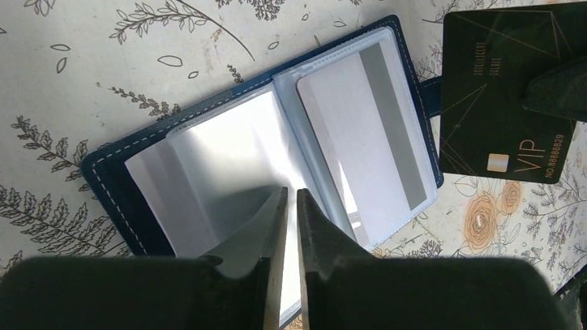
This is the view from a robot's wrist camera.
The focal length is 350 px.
To hide the dark green card near column 504, row 142, which half of the photo should you cover, the right or left? Answer in JSON.
Answer:
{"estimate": "right"}
Pushed sideways the short way to the frame's border, which border does the card holder near column 103, row 169 hit, right or left? Answer in JSON.
Answer:
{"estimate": "left"}
If this image is rotated 90 degrees counterclockwise, would the dark green card near column 504, row 142 end up above or below the gripper? Answer in JSON.
Answer:
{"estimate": "above"}
